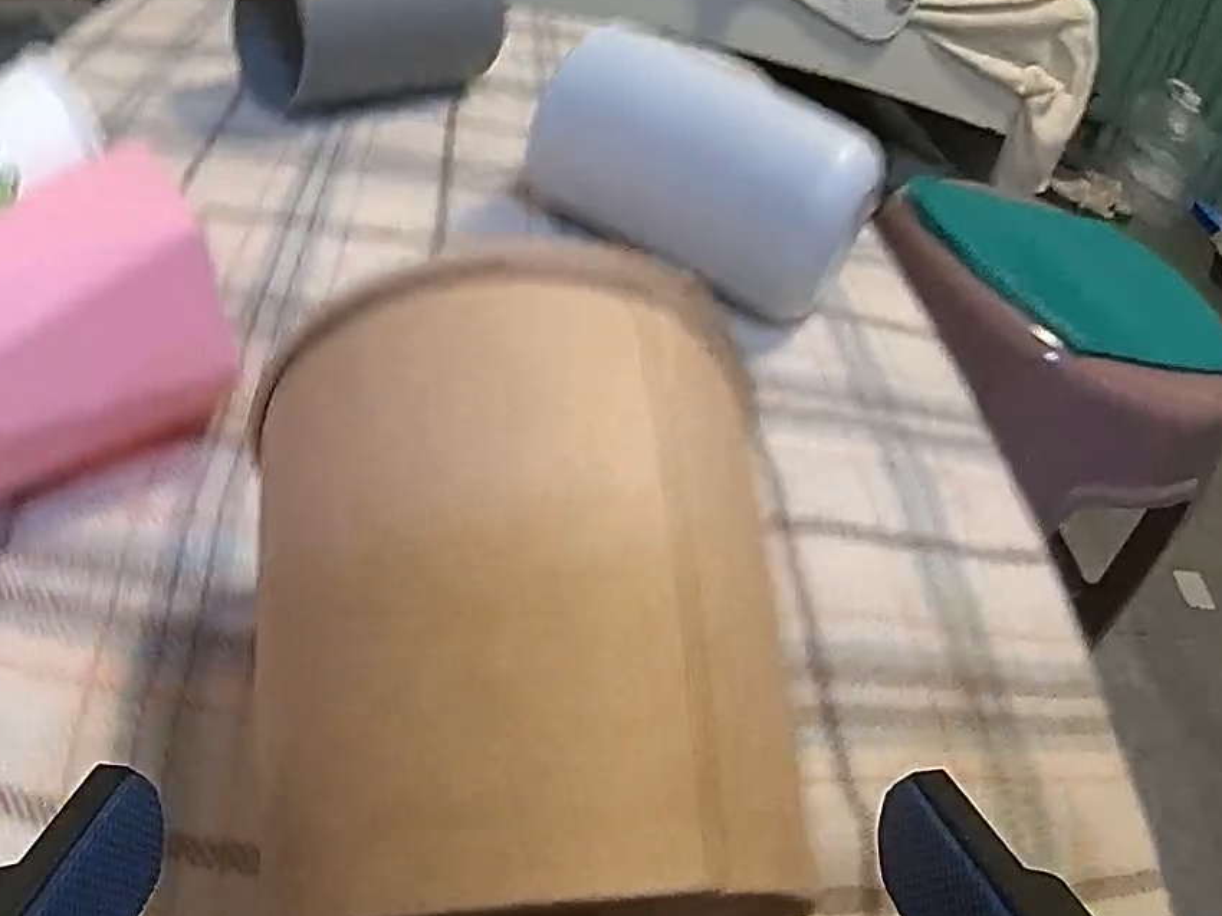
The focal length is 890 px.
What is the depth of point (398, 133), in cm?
32.9
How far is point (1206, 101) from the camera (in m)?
2.37
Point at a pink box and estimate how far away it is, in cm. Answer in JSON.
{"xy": [7, 363], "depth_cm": 14.8}
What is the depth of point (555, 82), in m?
0.26
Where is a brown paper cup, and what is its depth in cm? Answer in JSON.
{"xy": [518, 607], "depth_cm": 9.7}
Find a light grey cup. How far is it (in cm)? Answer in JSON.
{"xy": [697, 176], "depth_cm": 25.1}
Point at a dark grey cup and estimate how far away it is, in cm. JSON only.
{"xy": [367, 25], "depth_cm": 29.9}
